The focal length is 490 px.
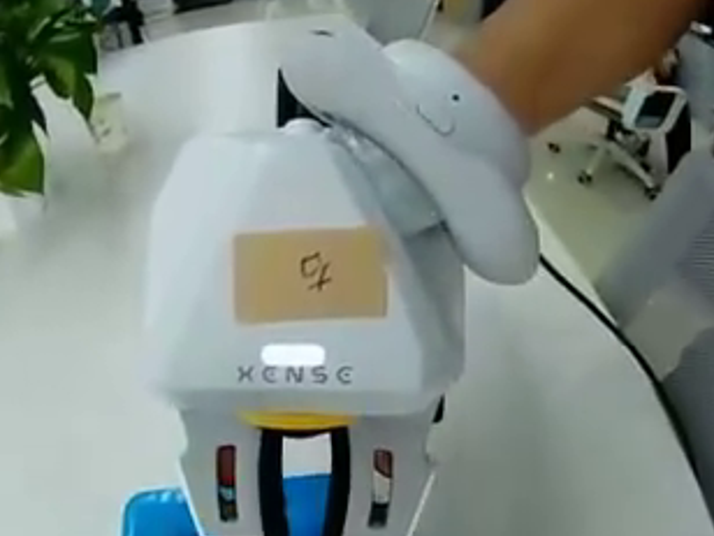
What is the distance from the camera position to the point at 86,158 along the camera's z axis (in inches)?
25.98

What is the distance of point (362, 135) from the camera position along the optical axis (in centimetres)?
8.8

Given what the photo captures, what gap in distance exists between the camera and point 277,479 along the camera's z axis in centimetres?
15.3

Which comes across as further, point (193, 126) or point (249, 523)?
point (193, 126)

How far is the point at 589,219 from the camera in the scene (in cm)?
186.4

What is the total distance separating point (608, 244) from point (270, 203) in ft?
6.32

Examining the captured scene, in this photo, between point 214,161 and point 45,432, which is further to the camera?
point 45,432

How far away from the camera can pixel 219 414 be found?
0.14 m

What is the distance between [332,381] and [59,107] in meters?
1.17

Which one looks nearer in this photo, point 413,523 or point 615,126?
point 413,523

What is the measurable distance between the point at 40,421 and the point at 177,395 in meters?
0.30

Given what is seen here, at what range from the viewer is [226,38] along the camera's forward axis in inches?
50.92

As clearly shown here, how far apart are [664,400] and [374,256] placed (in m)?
0.33

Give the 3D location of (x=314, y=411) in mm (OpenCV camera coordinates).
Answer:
(-7, 24, 80)

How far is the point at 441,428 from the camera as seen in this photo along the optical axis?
11.53 inches

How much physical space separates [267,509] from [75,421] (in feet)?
0.75

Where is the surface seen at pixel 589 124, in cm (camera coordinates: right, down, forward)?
(140.5, -93.3, 265.9)

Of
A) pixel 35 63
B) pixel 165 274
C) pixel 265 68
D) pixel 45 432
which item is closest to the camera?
pixel 165 274

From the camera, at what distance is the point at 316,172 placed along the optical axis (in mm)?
86

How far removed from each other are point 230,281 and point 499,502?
239mm

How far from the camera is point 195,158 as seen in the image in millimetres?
95

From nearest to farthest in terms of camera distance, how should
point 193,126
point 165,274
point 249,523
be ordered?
point 165,274, point 249,523, point 193,126

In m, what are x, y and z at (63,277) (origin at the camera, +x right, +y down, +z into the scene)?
(-0.288, -0.004, 0.426)
